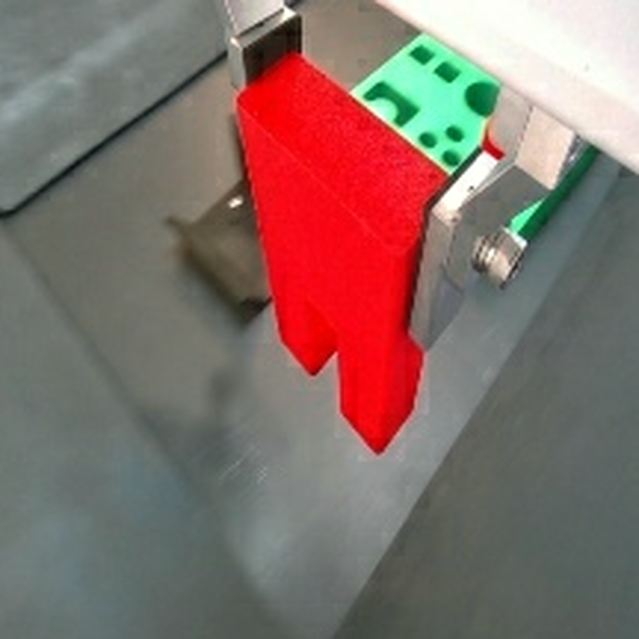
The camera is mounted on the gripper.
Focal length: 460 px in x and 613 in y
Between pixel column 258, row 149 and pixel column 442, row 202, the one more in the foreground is pixel column 442, row 202.
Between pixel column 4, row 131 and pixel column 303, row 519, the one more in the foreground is pixel column 303, row 519.
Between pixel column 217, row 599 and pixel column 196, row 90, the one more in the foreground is pixel column 217, row 599.
